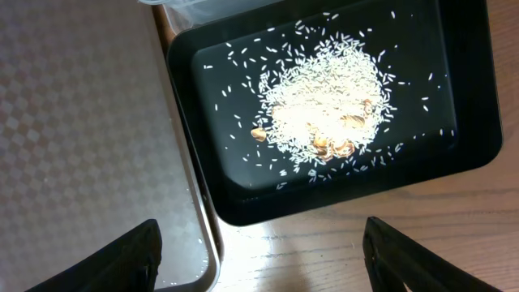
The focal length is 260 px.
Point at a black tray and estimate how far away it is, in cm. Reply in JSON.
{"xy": [436, 29], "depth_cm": 25.6}
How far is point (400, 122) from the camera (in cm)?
27.2
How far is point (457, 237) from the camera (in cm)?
29.7
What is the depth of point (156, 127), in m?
0.28
